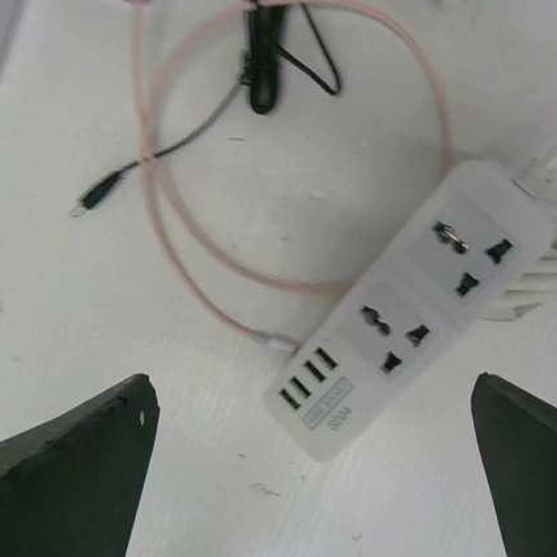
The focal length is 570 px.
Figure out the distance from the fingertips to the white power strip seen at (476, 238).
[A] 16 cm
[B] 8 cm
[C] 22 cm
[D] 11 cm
D
